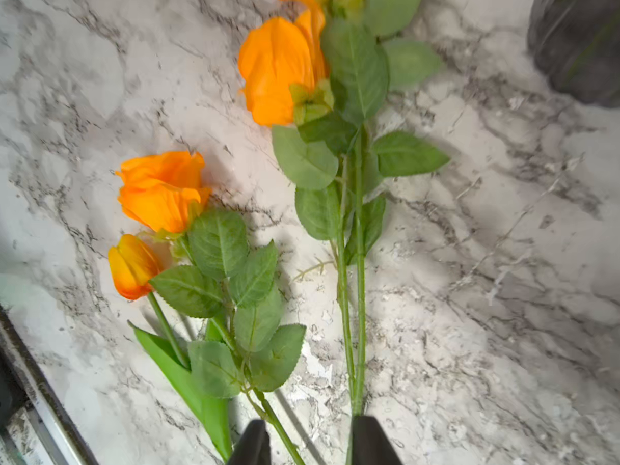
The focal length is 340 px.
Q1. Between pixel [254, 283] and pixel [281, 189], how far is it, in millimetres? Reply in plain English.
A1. Straight-line distance, pixel [281, 189] to pixel [254, 283]: 72 mm.

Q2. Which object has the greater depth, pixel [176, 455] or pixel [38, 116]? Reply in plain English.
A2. Depth comparison of pixel [176, 455] and pixel [38, 116]: the farther is pixel [38, 116].

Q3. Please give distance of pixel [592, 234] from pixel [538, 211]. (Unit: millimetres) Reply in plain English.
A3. Between pixel [592, 234] and pixel [538, 211], the distance is 35 mm.

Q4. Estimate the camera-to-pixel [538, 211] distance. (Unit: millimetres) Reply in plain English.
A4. The distance between the lens and pixel [538, 211] is 235 mm.

